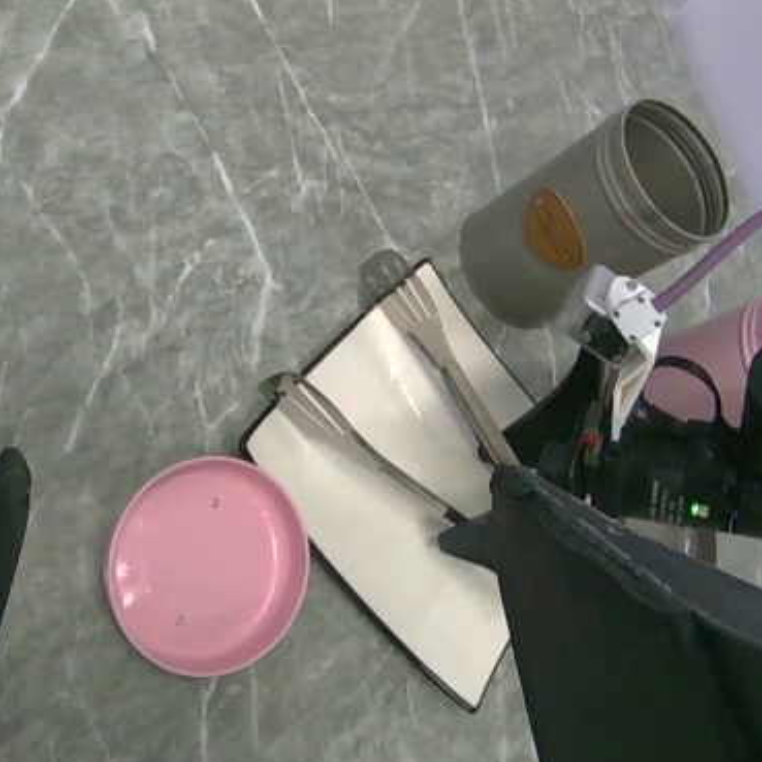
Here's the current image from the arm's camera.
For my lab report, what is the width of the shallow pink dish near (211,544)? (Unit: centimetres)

around 11.3 cm

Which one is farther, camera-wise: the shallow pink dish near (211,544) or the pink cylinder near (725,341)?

the pink cylinder

